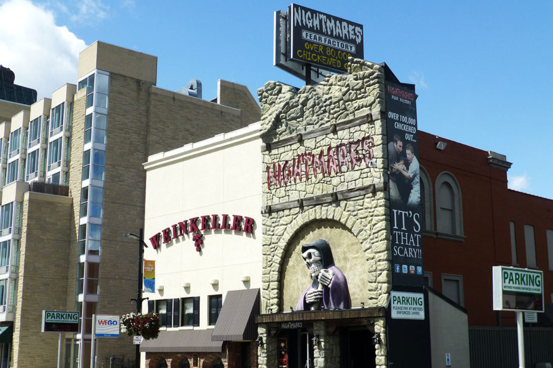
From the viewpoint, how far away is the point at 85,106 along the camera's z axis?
48.8 meters

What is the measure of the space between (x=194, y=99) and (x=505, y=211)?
25805mm

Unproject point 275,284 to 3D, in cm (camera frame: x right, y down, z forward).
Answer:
(-4, 451, 3067)

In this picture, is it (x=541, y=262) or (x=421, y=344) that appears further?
(x=541, y=262)

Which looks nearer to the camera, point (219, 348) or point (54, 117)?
point (219, 348)

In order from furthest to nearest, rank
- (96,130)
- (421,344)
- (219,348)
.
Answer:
(96,130)
(219,348)
(421,344)

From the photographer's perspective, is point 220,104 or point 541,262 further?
point 220,104

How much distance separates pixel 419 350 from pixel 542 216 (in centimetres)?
1591

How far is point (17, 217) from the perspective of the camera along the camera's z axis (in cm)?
5103

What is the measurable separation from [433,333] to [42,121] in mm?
38752

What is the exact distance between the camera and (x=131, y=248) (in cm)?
4753

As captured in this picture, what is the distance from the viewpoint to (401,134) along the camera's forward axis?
28000 mm

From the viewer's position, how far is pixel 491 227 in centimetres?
3419

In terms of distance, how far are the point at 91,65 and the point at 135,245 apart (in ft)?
43.2

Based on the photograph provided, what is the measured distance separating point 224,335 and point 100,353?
16481 millimetres

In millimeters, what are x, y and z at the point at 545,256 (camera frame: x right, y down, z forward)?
(14971, 4053, 37906)

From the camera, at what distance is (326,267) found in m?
28.3

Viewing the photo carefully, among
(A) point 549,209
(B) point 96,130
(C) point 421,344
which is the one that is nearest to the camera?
(C) point 421,344

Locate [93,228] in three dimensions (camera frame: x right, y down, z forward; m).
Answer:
(-12.62, 3.10, 47.03)

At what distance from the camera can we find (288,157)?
31.2 m

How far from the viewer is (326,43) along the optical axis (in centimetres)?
3472

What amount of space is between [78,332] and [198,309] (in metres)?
15.4

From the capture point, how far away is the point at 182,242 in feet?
121
